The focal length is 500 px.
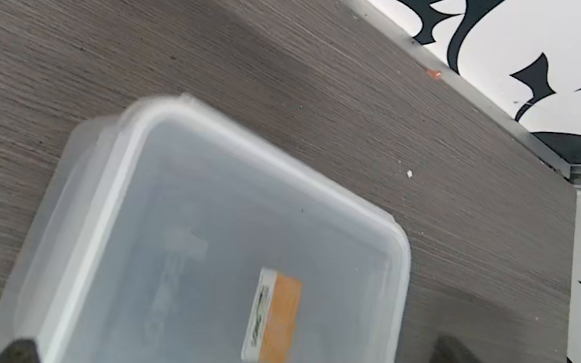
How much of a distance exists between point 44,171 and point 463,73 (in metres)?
0.51

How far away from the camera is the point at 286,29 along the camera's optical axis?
419 mm

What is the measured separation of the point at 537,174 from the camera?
0.74m

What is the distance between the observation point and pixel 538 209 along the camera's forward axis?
740 millimetres

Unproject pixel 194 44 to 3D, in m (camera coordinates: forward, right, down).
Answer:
(0.357, -0.072, -0.097)

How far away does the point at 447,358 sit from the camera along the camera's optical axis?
0.10 meters

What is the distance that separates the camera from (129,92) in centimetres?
32.3

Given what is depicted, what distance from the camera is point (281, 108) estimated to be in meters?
0.42

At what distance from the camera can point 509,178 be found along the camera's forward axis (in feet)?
2.24

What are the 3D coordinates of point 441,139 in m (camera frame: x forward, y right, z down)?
(0.581, 0.163, -0.050)

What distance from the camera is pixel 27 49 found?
274 mm

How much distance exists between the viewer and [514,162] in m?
0.69

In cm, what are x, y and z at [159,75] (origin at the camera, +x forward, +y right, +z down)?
(33.8, -9.2, -7.1)

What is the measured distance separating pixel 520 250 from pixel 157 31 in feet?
1.82
